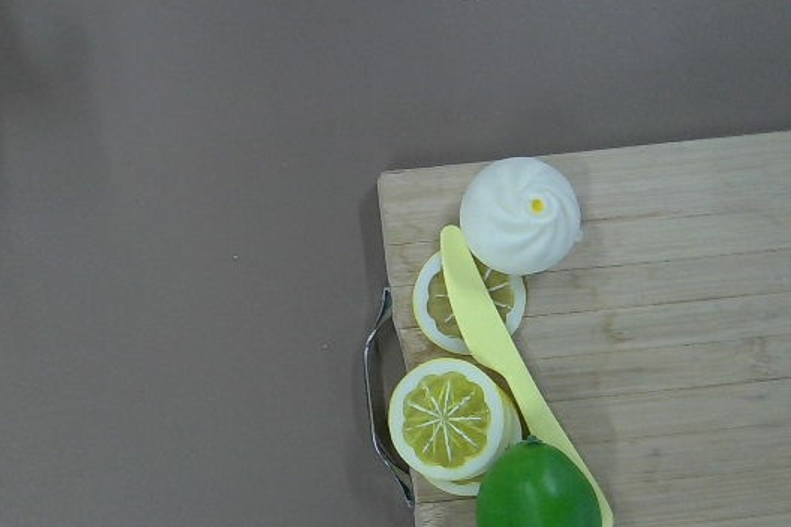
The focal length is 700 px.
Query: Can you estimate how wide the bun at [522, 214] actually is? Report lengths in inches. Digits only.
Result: 2.2
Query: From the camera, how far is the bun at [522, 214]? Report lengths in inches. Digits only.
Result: 13.1
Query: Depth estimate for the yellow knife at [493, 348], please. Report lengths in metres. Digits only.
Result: 0.355
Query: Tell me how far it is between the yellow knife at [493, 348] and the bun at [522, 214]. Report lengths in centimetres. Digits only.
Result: 7.0
